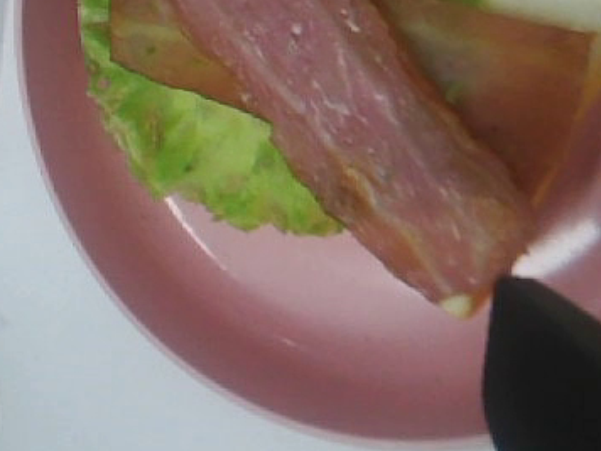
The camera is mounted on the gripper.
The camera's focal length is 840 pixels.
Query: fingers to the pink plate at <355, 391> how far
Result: 4.9 inches from the fingertips.
